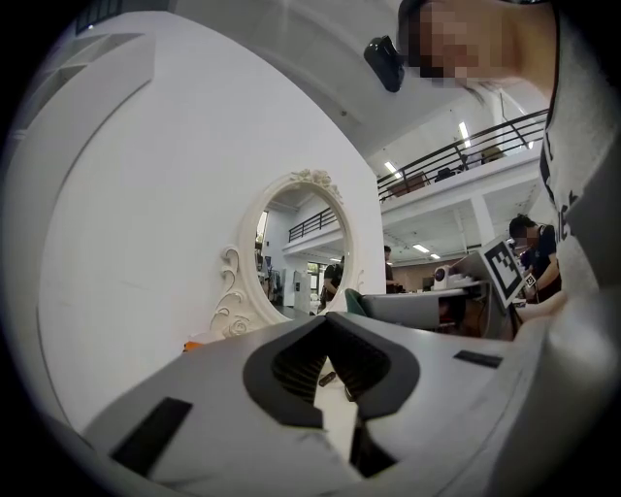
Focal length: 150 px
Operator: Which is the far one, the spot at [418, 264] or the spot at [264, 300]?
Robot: the spot at [418, 264]
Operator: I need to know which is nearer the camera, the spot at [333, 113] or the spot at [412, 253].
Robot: the spot at [333, 113]
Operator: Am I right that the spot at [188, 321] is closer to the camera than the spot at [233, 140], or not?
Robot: yes
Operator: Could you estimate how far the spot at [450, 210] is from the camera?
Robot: 2.05 metres
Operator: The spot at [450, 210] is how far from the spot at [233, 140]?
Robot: 3.19 metres
